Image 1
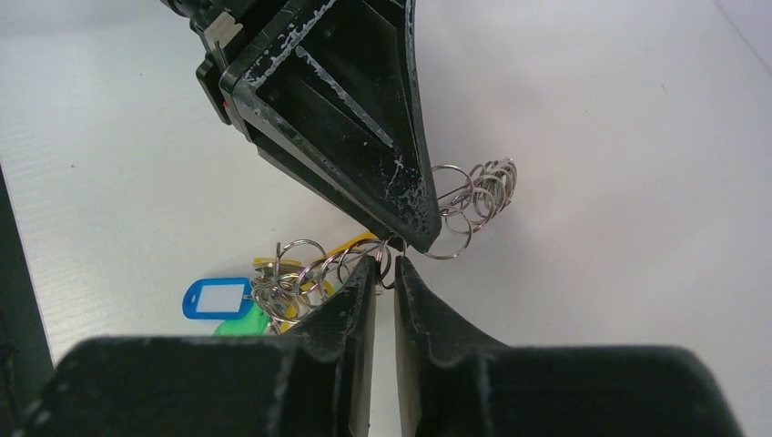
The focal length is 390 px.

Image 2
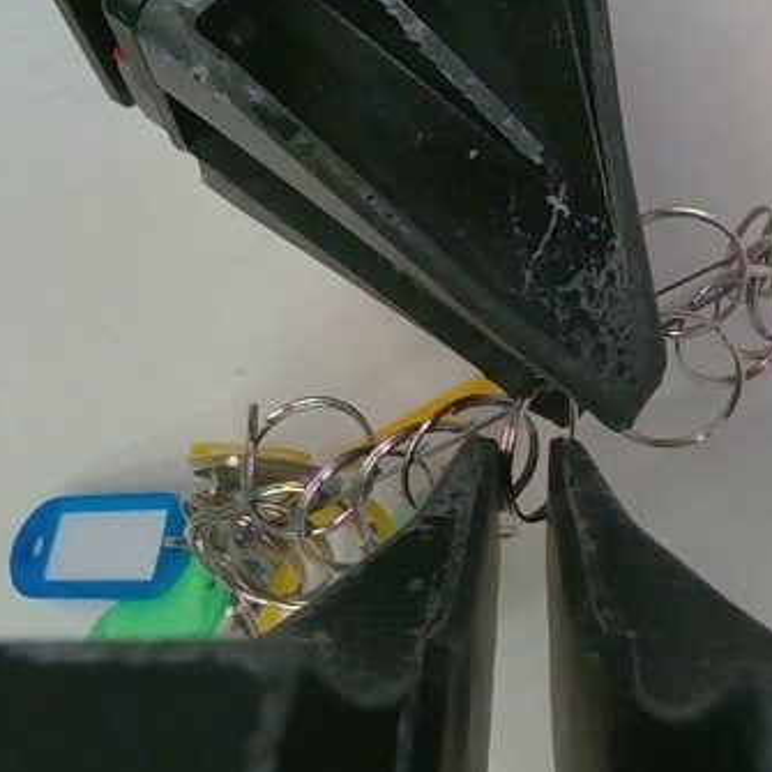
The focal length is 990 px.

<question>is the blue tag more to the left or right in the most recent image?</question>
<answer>left</answer>
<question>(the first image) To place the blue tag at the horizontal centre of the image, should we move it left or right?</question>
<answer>right</answer>
